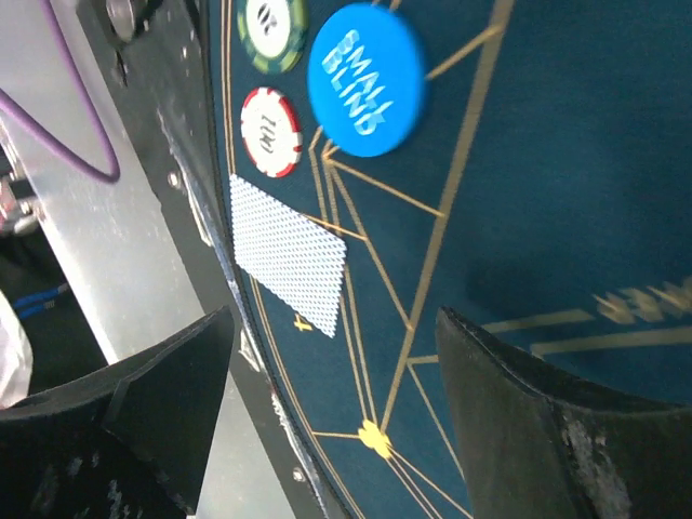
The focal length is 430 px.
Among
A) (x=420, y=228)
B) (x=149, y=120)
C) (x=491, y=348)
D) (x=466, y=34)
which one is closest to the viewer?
(x=491, y=348)

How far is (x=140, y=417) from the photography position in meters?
0.084

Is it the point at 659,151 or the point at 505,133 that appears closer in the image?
the point at 659,151

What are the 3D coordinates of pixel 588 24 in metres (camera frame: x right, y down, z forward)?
(0.059, -0.059, 0.104)

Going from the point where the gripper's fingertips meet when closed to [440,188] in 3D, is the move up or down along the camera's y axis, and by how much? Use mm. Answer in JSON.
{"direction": "up", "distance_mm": 46}

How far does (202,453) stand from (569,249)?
0.122 m

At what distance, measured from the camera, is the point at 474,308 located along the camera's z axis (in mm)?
160

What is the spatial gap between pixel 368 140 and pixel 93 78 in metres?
0.273

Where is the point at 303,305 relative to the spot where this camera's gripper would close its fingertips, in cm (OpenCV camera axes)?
(-2.0, 0.4, 8.7)

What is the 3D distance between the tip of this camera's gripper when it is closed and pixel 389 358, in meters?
0.066

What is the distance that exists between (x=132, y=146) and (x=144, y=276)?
14.1 centimetres

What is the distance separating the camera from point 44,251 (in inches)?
32.77

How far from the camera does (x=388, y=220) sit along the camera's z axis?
17.2 centimetres

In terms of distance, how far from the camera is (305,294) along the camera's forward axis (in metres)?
0.231

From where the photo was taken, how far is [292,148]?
0.624 feet

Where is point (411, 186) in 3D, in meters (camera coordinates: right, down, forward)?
(0.023, -0.028, 0.158)

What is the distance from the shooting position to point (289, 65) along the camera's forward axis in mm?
172

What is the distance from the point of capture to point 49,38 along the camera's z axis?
0.342 m

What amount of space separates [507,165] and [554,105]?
0.85 inches

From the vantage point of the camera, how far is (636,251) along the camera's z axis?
0.116m

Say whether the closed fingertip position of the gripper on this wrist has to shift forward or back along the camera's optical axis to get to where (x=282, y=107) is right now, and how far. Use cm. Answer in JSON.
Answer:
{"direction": "forward", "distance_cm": 3.5}

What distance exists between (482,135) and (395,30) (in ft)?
0.144

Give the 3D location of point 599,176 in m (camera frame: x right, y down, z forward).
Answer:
(0.068, -0.023, 0.115)

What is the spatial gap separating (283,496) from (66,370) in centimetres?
70.2

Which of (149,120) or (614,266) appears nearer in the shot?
(614,266)

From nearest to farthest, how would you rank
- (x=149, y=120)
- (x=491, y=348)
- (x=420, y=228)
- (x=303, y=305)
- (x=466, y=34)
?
(x=491, y=348) < (x=466, y=34) < (x=420, y=228) < (x=303, y=305) < (x=149, y=120)

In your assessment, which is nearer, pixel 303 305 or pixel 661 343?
pixel 661 343
